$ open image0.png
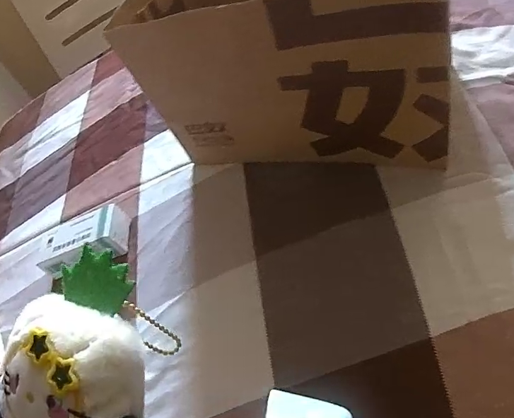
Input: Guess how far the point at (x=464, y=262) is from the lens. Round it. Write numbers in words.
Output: twenty-seven centimetres
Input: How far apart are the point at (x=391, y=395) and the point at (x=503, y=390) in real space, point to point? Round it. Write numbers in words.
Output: seven centimetres
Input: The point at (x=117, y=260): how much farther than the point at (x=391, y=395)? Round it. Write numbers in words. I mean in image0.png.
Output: fourteen centimetres
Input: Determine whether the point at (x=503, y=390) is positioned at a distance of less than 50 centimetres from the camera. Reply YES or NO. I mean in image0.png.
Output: YES
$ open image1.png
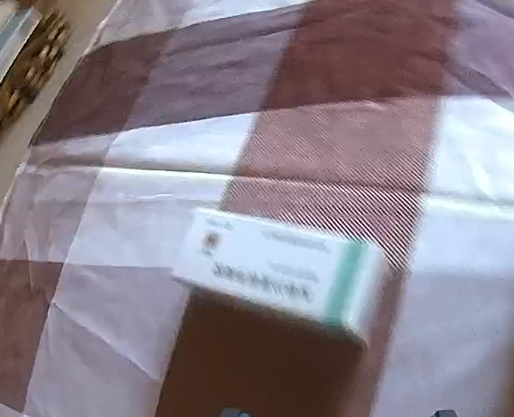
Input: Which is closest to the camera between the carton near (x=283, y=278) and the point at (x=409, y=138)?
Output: the carton near (x=283, y=278)
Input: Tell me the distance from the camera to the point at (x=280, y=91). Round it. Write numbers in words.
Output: twenty-eight centimetres
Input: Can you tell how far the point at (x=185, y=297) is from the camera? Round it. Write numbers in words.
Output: twenty-four centimetres
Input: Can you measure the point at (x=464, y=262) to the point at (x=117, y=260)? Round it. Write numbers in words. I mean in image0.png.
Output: twenty-nine centimetres
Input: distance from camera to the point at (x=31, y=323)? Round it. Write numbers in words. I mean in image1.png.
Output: twenty-eight centimetres
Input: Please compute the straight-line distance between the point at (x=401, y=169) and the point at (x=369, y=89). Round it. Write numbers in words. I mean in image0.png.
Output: nine centimetres
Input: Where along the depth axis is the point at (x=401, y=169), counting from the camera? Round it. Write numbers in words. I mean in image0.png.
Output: thirty-three centimetres
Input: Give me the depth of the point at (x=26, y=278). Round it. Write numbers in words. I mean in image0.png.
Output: forty-two centimetres
